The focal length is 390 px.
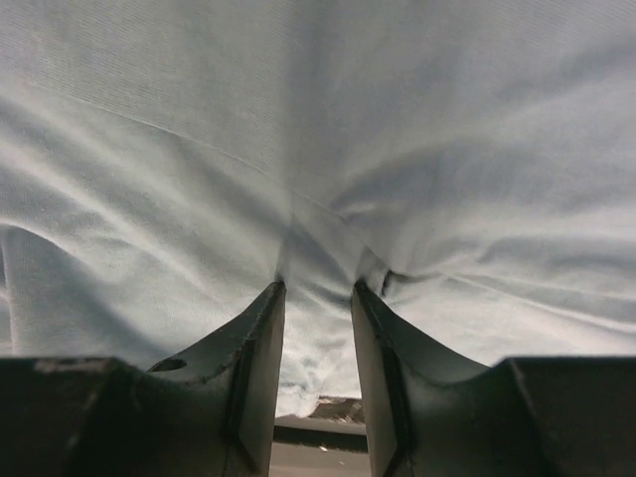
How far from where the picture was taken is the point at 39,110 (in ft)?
0.35

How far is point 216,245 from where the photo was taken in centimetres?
13.7

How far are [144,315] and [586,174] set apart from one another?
0.17 m

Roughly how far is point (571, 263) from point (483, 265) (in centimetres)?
3.2

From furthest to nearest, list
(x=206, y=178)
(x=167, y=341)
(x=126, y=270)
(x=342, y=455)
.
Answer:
(x=342, y=455)
(x=167, y=341)
(x=126, y=270)
(x=206, y=178)

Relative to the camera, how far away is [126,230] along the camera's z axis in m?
0.13

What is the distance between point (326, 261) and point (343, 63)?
2.66 inches

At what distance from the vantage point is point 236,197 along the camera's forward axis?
4.87 inches

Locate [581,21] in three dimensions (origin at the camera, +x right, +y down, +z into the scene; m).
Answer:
(0.060, -0.051, 0.089)

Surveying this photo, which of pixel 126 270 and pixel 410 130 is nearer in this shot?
pixel 410 130

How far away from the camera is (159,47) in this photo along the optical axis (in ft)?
0.32

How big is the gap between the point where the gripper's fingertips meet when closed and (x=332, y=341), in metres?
0.03

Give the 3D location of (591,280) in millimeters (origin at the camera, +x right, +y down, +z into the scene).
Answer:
(100, 14, 142)

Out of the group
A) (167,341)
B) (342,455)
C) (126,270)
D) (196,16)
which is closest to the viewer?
(196,16)

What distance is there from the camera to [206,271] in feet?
0.47

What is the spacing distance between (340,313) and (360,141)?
0.07 meters

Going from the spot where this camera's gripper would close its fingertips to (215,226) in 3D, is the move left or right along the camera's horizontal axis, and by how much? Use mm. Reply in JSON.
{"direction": "left", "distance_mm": 34}

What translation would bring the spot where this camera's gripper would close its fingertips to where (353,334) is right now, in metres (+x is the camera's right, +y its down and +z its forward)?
(0.015, 0.019, 0.016)

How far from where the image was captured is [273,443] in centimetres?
27.0

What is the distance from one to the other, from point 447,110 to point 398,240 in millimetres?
45

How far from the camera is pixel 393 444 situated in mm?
73

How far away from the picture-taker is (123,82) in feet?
0.33

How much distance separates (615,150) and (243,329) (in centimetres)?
11.6

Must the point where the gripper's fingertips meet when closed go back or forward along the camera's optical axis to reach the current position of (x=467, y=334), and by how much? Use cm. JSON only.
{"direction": "forward", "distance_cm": 2.5}

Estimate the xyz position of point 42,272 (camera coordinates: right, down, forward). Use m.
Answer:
(-0.101, 0.011, 0.139)

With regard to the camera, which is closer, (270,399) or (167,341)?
(270,399)
